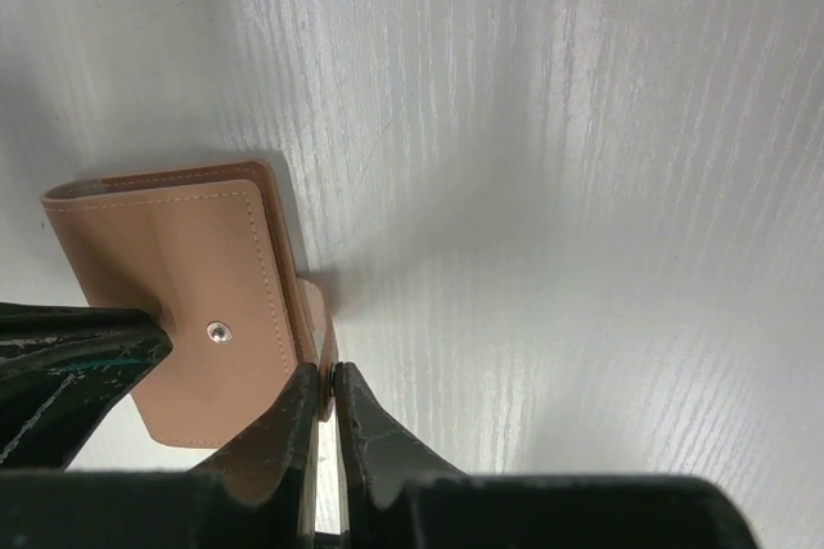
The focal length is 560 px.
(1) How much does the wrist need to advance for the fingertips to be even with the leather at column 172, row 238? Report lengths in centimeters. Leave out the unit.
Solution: 4.5
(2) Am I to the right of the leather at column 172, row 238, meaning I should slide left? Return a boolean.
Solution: True
